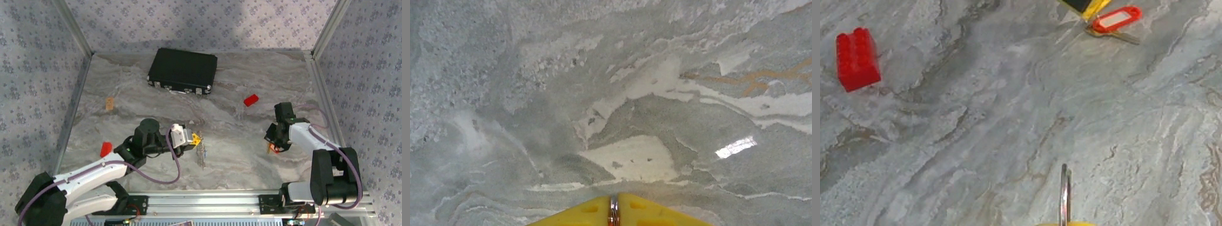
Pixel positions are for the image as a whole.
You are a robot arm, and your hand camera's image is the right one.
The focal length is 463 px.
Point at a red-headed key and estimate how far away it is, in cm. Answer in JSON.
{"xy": [1116, 19], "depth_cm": 41.4}
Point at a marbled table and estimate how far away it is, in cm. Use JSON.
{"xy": [966, 103], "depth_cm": 37.6}
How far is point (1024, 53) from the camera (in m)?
0.41
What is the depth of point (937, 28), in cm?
45.9
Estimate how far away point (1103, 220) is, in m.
0.28
